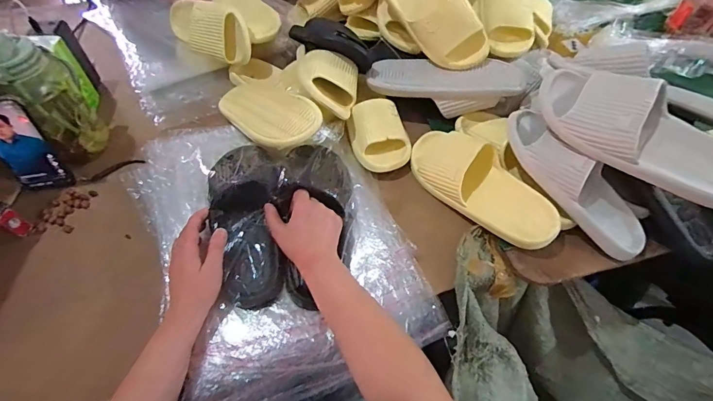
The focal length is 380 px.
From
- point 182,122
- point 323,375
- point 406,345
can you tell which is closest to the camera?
point 406,345

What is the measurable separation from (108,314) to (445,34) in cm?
68.8

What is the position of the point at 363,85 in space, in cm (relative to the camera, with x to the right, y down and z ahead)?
(1.3, -21.3, 70.0)

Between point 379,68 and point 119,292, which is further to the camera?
point 379,68

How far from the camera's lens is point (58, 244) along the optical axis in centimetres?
58.4

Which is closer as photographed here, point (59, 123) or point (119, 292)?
point (119, 292)

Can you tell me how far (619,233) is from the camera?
1.857 feet

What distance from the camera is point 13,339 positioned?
1.589 feet

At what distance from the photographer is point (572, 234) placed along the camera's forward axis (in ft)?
1.927

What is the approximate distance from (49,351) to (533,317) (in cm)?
73.6

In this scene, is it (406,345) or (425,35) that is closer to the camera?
(406,345)

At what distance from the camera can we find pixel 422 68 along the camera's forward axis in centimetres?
70.7

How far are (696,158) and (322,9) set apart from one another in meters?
0.767

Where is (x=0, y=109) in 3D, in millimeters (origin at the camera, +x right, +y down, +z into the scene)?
(-489, -125, 520)

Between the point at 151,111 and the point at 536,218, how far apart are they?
2.326 feet

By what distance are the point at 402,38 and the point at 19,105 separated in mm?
641

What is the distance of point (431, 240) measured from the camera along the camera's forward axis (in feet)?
1.946

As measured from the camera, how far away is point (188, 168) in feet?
2.071

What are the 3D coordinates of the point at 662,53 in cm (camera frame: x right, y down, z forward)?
(68.6, -33.1, 85.1)

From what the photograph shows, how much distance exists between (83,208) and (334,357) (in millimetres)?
472

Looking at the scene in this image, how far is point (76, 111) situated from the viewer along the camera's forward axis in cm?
63.8

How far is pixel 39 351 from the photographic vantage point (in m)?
0.481

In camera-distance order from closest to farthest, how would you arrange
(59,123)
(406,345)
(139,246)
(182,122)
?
(406,345), (139,246), (59,123), (182,122)
